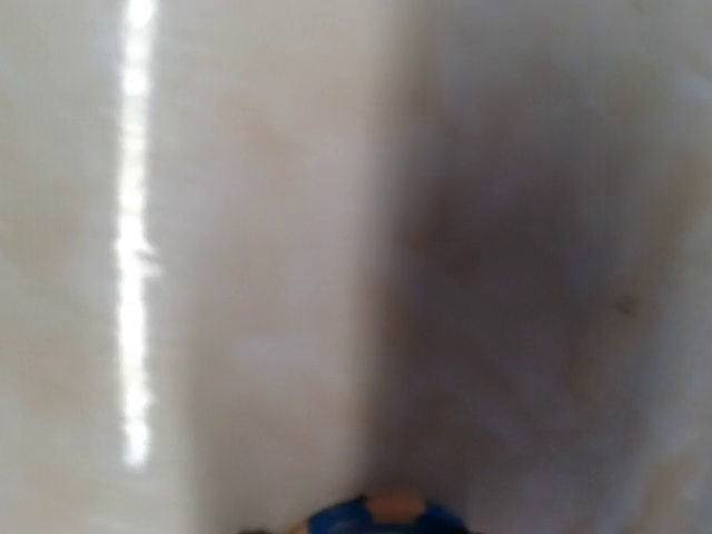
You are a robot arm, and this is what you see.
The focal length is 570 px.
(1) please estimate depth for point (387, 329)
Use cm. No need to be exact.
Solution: It's about 8 cm away.
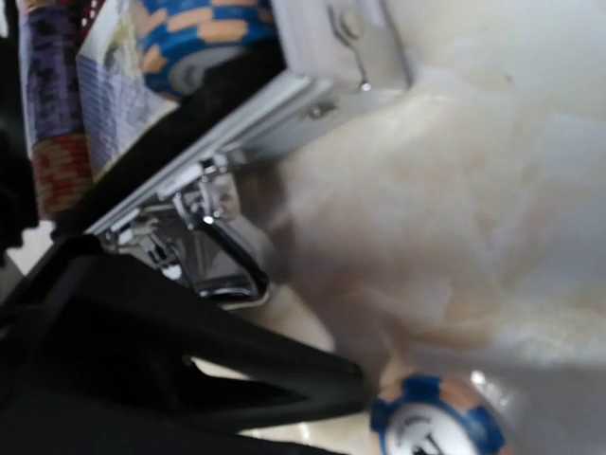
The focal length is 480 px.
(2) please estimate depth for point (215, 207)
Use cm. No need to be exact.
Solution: It's about 12 cm away.
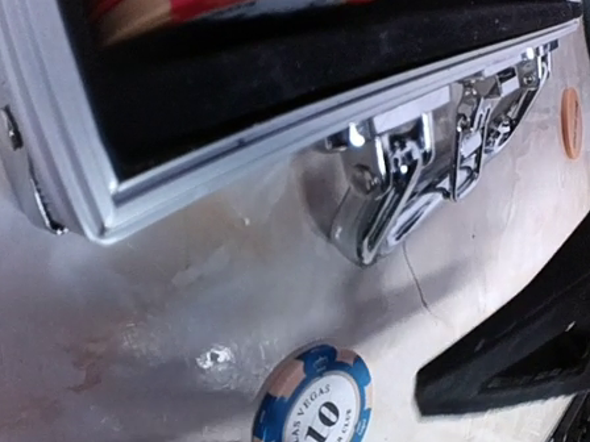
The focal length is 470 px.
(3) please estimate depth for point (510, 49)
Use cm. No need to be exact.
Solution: It's about 10 cm away.
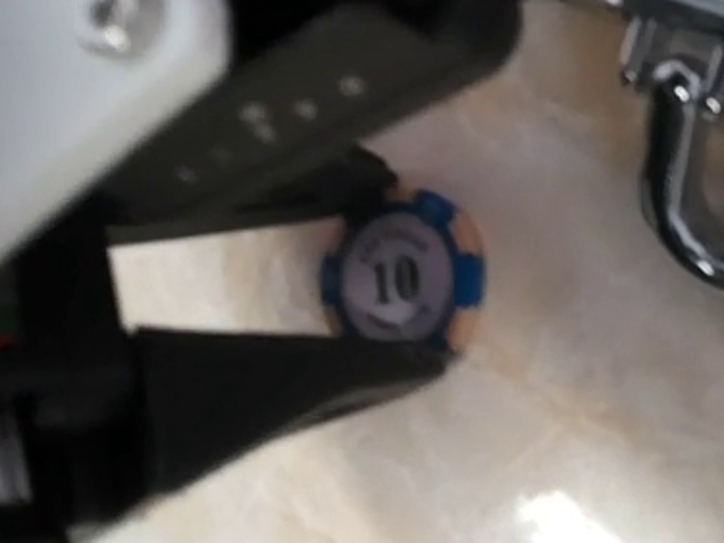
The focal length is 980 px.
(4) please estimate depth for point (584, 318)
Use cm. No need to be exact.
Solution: It's about 18 cm away.
